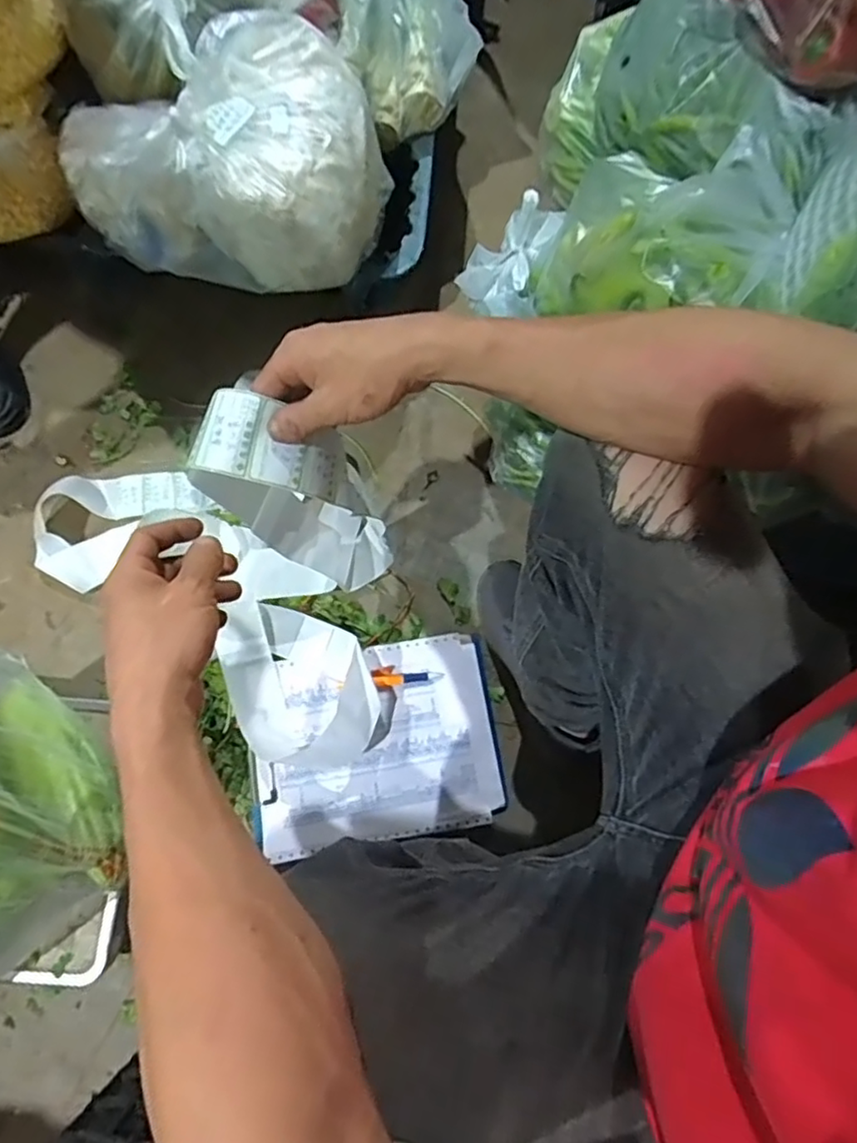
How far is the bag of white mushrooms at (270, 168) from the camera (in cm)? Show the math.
Edge pixels: (283, 12), (283, 292)
Real size: about 32.5 cm
Apparent size = 292 - 12 = 280 px
Focal length: about 630 px
Distance from the camera = focal length * real size / apparent size = 630 * 32.5 / 280 = 73.1 cm
